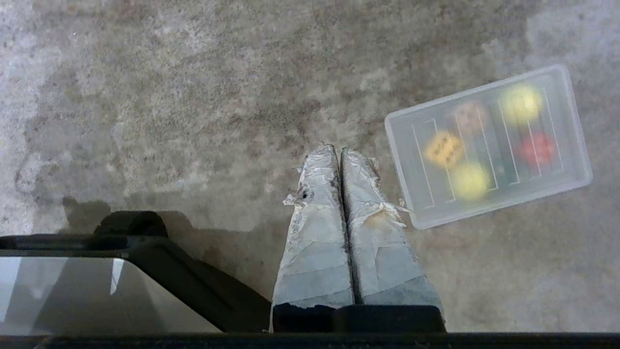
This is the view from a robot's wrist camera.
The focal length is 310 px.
Operator: Estimate the distance between the camera and the dice at pixel (443, 149).
Robot: Seen from the camera, the dice at pixel (443, 149) lies at a depth of 49.6 centimeters.
Operator: what depth is the spot at pixel (558, 63) at
Robot: The spot at pixel (558, 63) appears at a camera distance of 52.3 centimeters.
Operator: Say the depth of the spot at pixel (351, 100).
Robot: The spot at pixel (351, 100) lies at roughly 54.8 centimeters from the camera.
Operator: Tell me: the spot at pixel (40, 321) or the spot at pixel (49, 103), which is nearer the camera?
Robot: The nearer to the camera, of the spot at pixel (40, 321) and the spot at pixel (49, 103), is the spot at pixel (40, 321).
Operator: Could you estimate how far the spot at pixel (397, 44) is from the camera?
Robot: In this image, the depth of the spot at pixel (397, 44) is roughly 53.3 centimeters.
Operator: How far back from the lens is the spot at pixel (96, 295)?
Robot: The depth of the spot at pixel (96, 295) is 33.4 centimeters.
Operator: The spot at pixel (182, 213) — depth?
Robot: The spot at pixel (182, 213) has a depth from the camera of 58.8 centimeters.
